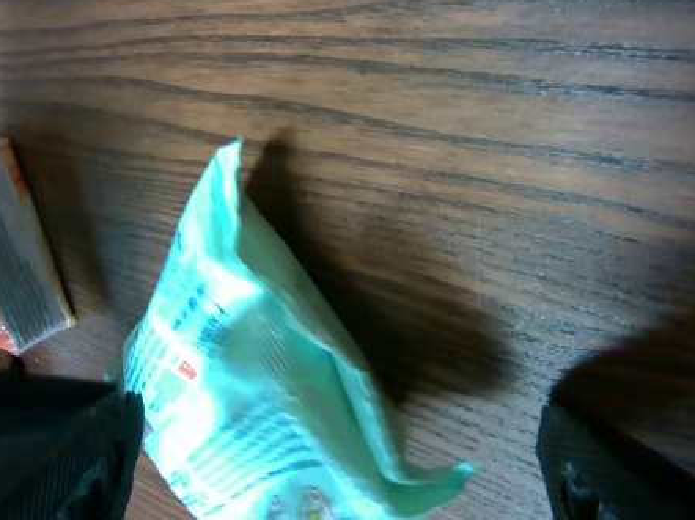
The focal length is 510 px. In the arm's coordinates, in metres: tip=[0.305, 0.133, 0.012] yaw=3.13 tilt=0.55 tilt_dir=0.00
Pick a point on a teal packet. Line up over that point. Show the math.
Teal packet: pixel (272, 442)
Going straight down, the gripper lands at: (396, 356)
Error right in the picture ≈ -0.017 m
Error up in the picture ≈ -0.013 m
Picture right, in the arm's axes = (cos(yaw), sin(yaw)) = (cos(3.13), sin(3.13)) = (-1.000, 0.012)
Picture up, in the arm's axes = (-sin(yaw), cos(yaw)) = (-0.012, -1.000)
Move = error right · picture right + error up · picture up = -0.017 · (-1.000, 0.012) + (-0.013) · (-0.012, -1.000) = (0.017, 0.013) m
New position = tip + move = (0.305, 0.133) + (0.017, 0.013) = (0.322, 0.146) m
Length of the move = √(0.017² + 0.013²) = 0.021 m
Lined up to begin with (within 0.02 m)? 0.021 ≥ 0.02, so no
